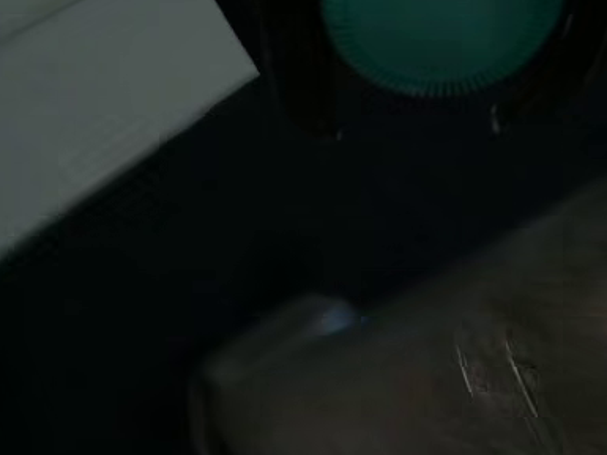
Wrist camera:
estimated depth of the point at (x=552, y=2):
7cm
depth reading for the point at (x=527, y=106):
9cm
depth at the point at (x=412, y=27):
8cm
